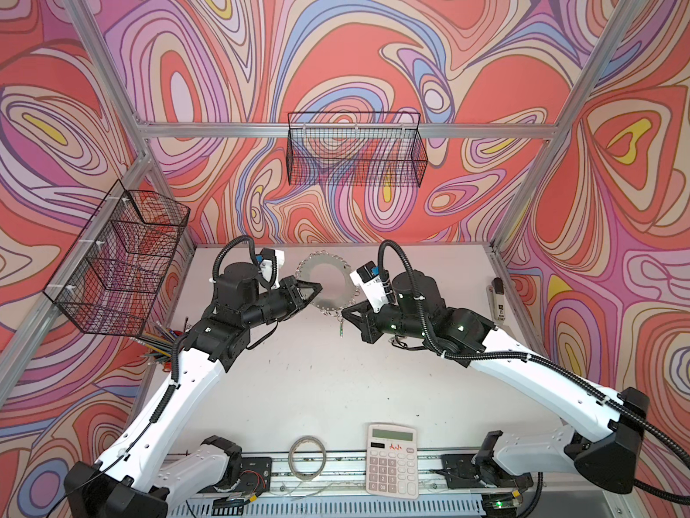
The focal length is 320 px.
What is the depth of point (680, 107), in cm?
61.2
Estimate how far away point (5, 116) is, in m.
0.554
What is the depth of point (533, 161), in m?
1.030
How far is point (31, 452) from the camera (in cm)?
58.9
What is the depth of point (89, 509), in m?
0.403
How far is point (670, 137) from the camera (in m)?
0.636
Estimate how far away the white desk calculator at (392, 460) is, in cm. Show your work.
Real size ≈ 12.0 cm
Edges: (366, 460), (417, 460)
Size in the image = 417 - 366 = 51 px
Depth = focal length × real size / size in the image = 320 × 12.0 / 51 = 75.3 cm
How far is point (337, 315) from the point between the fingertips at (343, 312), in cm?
1.4
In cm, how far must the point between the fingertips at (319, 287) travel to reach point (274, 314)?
13.0
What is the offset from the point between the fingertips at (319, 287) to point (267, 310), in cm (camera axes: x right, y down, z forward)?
-9.1, 3.9, -10.5
